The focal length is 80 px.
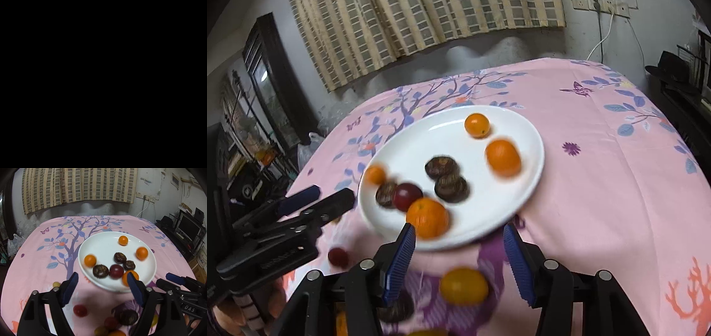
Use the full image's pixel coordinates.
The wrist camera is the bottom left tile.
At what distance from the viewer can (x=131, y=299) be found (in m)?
0.167

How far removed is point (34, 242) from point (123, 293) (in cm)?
45.2

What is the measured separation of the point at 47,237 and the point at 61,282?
270 mm

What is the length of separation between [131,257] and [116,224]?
263 millimetres

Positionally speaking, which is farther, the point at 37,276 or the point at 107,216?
the point at 107,216

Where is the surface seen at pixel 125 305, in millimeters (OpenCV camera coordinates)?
(55, 127, 157)

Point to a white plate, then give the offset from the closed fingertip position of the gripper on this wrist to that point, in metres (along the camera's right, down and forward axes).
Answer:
(103, 245), offset (0.005, -0.063, 0.173)

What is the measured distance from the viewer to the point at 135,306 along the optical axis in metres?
0.153

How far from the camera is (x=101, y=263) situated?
245 millimetres

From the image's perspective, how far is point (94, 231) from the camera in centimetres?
36.9

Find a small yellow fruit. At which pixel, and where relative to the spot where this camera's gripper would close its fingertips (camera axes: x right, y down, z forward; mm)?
(56,284), offset (-119, 47, 39)

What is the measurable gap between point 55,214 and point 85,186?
509 millimetres

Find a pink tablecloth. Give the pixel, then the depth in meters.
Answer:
[38,261], 0.227 meters

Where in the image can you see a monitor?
(187, 230)

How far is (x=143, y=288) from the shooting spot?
7.5cm

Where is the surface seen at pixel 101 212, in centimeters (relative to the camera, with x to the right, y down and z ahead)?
(-1.1, -50.4, 89.7)

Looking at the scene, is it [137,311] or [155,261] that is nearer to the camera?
[137,311]

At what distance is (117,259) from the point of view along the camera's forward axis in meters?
0.231

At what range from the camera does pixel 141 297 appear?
6.7 centimetres

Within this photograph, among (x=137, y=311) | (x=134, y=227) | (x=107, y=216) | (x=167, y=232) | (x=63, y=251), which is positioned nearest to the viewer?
(x=137, y=311)

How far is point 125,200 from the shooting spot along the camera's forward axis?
28.02 inches

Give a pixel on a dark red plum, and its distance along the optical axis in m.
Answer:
[116,271], 0.186 m
